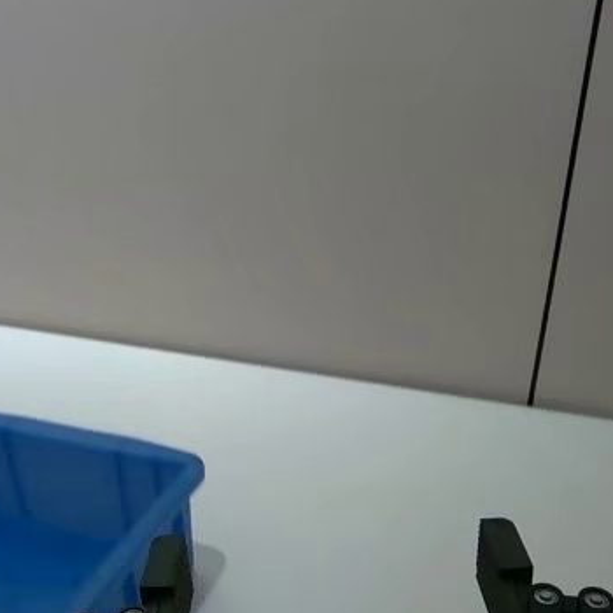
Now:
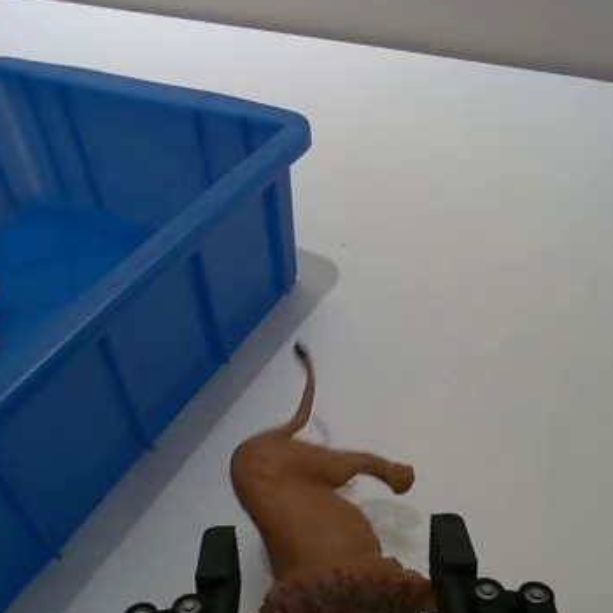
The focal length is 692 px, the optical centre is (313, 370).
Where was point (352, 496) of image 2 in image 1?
out of view
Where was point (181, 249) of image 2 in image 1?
[122, 574]
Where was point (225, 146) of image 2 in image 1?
[139, 481]
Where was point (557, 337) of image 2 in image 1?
[390, 600]
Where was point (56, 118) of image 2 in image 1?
out of view
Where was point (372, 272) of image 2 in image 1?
[251, 558]
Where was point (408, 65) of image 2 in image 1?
[264, 377]
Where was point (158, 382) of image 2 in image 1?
out of view
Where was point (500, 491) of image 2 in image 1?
out of view
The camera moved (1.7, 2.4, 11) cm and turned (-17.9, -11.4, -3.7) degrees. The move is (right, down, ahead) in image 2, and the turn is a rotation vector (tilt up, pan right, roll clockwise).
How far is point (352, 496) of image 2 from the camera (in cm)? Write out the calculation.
Same point in image 1: out of view, so can't triangulate
Depth ≈ 22.6 cm
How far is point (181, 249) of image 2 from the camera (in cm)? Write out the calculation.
Same point in image 1: (122, 574)
Lens distortion: small
With the camera's turn undone = (122, 574) rotated by (17.9, 11.4, 3.7) degrees = (265, 341)
Parallax in y = 341 − 249 = 92 px
Pixels from centre = 341 − 370 = -29 px
Depth = (focal length × move down − pixels from centre × move ahead) ÷ parallax = (692 × 2.4 − (-29) × 11) ÷ 92 = (1660.8 − (-319)) ÷ 92 = 1979.8 ÷ 92 = 21.5 cm
